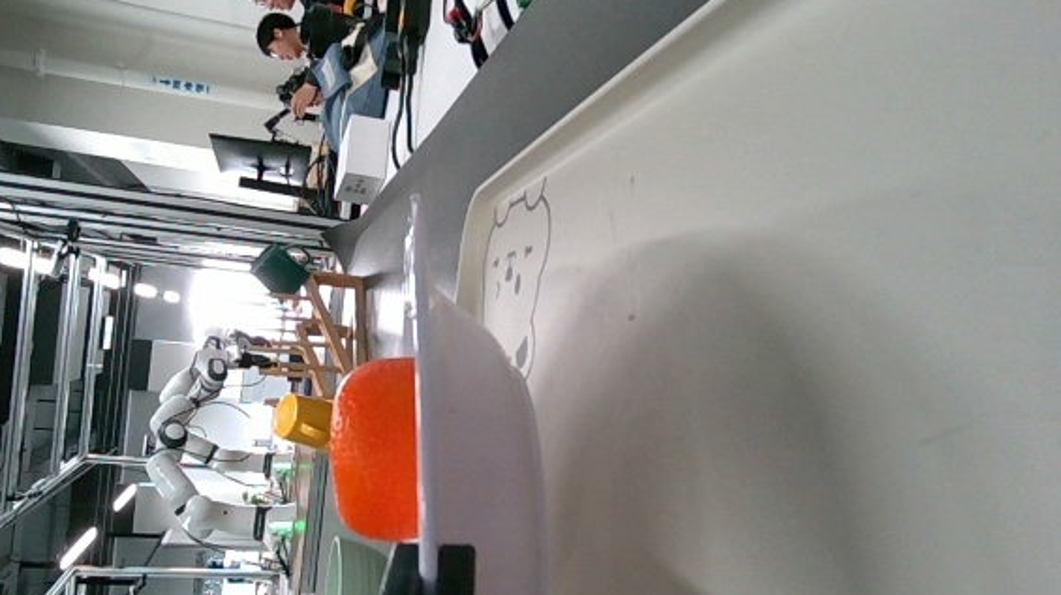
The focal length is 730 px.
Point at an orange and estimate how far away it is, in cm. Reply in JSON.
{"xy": [374, 430], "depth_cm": 21.9}
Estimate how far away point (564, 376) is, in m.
0.289
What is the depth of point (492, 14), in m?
0.494
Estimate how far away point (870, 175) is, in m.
0.145
